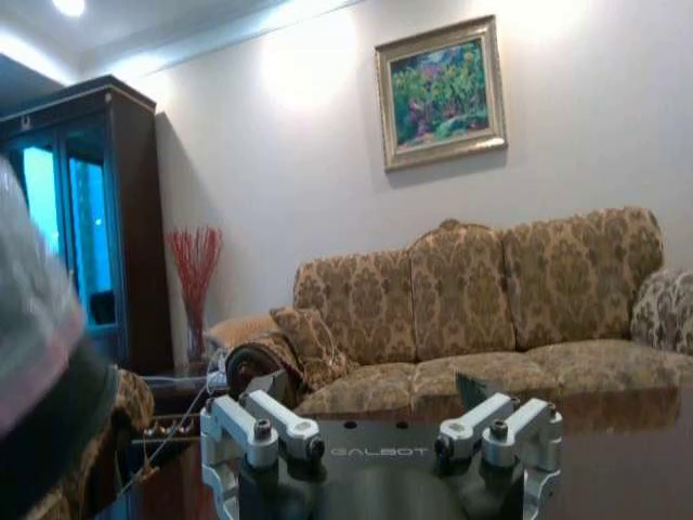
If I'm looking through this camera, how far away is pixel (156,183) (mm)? 2723 mm
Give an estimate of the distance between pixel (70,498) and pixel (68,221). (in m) 1.995 m
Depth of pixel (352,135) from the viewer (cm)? 245.4 cm
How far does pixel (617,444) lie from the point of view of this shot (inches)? 24.9 in
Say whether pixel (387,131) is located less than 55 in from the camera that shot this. no
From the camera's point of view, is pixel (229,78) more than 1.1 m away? yes
